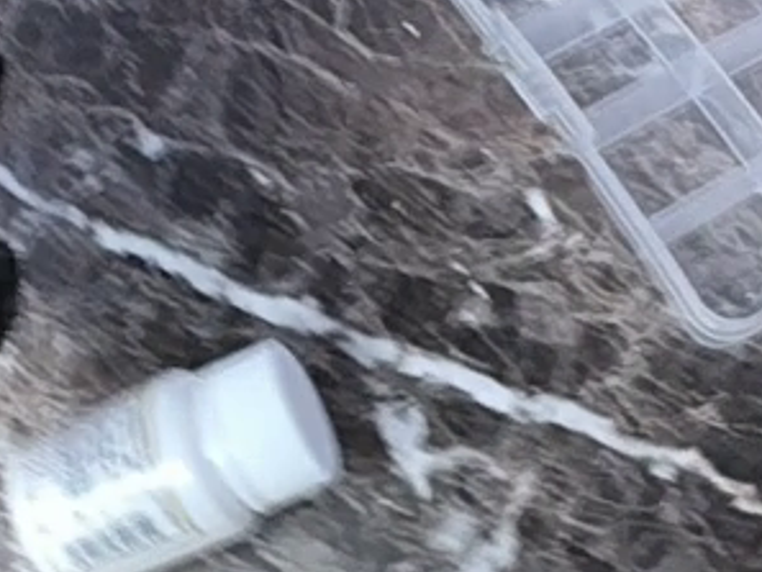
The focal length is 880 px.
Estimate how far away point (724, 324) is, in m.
0.154
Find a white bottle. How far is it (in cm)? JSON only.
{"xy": [173, 468], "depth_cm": 15.0}
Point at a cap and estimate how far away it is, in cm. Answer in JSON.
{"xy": [265, 424], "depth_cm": 15.0}
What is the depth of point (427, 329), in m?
0.177
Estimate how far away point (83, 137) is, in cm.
20.8
